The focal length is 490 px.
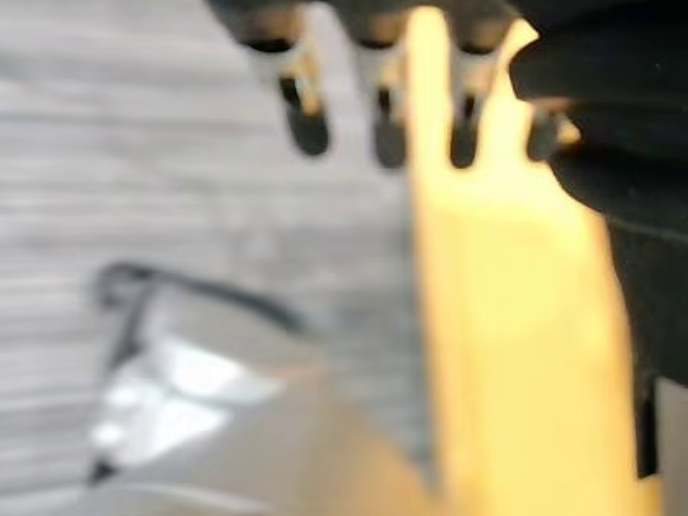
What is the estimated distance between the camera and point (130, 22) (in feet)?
1.941

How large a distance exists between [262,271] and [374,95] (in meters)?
0.432

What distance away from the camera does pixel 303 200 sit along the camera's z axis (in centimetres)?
59.1

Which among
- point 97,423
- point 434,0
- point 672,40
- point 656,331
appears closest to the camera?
point 672,40

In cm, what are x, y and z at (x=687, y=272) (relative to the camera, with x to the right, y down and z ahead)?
(4.5, 0.2, 5.9)

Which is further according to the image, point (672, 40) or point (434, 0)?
point (434, 0)

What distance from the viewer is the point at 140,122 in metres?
0.572

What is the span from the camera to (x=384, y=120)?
15.2cm

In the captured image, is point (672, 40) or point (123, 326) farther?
point (123, 326)

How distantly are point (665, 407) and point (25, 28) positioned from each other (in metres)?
0.675

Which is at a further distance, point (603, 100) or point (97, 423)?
point (97, 423)

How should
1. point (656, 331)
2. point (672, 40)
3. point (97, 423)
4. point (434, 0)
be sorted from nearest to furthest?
point (672, 40), point (656, 331), point (434, 0), point (97, 423)

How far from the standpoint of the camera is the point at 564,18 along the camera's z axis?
2.33 inches

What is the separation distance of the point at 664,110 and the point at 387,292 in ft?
1.767

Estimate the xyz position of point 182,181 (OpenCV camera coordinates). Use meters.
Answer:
(-0.173, -0.084, 0.567)

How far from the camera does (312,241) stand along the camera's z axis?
58.2cm

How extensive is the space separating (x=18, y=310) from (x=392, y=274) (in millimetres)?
373

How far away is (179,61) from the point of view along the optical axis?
0.595m

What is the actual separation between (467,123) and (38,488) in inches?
20.19

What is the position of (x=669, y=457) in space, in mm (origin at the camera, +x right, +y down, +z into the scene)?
(52, 32, 74)

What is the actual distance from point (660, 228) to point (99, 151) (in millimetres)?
589

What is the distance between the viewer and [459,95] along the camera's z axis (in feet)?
0.449

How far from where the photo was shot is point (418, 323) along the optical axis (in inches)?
22.97
